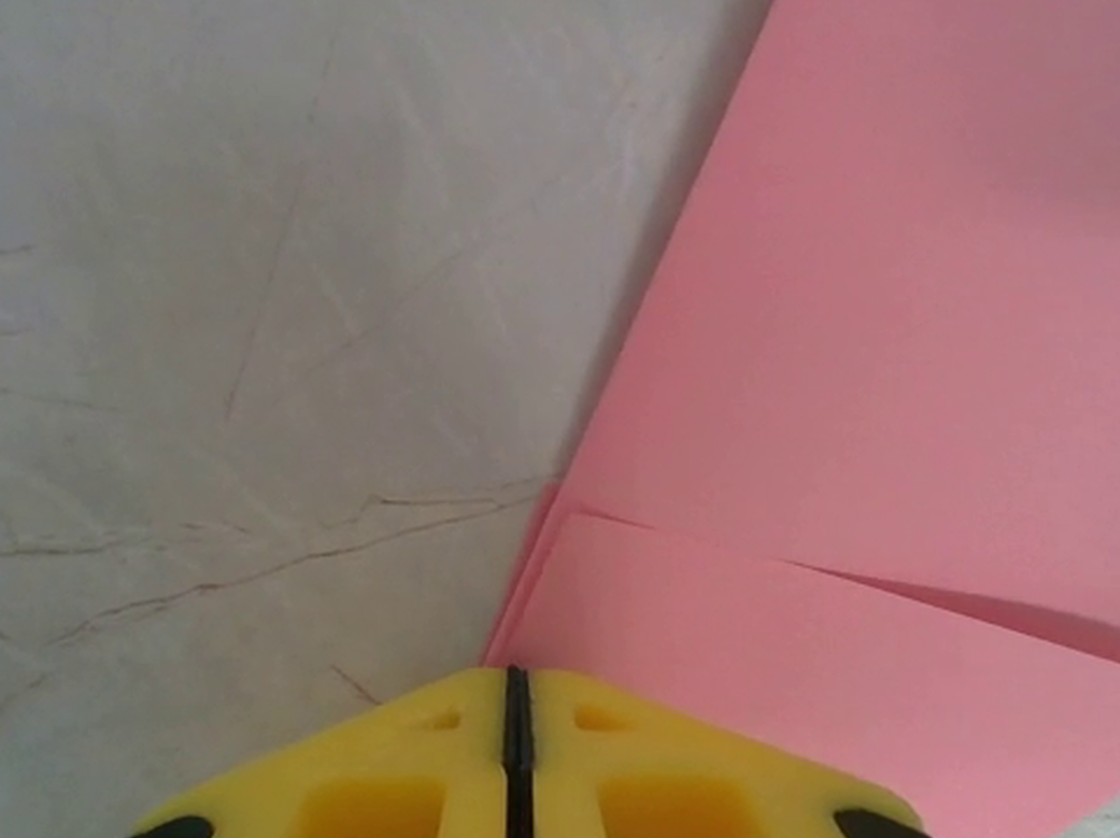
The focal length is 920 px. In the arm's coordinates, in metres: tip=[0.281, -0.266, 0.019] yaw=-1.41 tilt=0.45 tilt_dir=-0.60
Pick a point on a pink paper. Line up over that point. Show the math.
Pink paper: pixel (1007, 732)
Going straight down, the gripper lands at: (512, 710)
Error right in the image ≈ 0.065 m
Error up in the image ≈ -0.013 m
Image right, in the arm's axes = (cos(yaw), sin(yaw)) = (cos(-1.41), sin(-1.41)) = (0.160, -0.987)
Image up, in the arm's axes = (-sin(yaw), cos(yaw)) = (0.987, 0.160)
Move = error right * image right + error up * image up = 0.065 * (0.160, -0.987) + (-0.013) * (0.987, 0.160) = (-0.002, -0.066) m
Goal = tip + move = (0.281, -0.266) + (-0.002, -0.066) = (0.279, -0.332) m
Distance to move = sqrt((-0.002)^2 + (-0.066)^2) = 0.066 m
Lined up before the move (within 0.02 m)? 0.066 >= 0.02, so no
